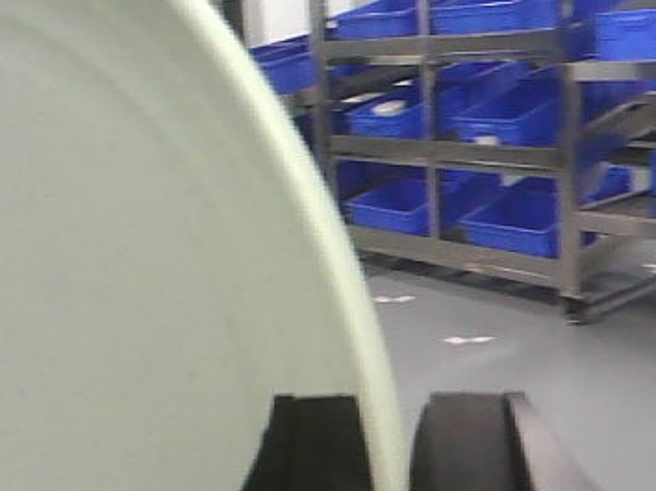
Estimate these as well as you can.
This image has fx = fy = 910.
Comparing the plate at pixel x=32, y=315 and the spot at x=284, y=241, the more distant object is the plate at pixel x=32, y=315.
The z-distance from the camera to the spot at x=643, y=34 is 98.8 in.
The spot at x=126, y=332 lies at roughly 6.3 in from the camera.
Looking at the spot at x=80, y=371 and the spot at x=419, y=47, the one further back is the spot at x=419, y=47.
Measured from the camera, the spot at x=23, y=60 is 6.4 in away.
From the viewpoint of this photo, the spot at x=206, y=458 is 6.1 in away.
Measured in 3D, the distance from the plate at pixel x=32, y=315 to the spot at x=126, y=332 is 0.8 in.
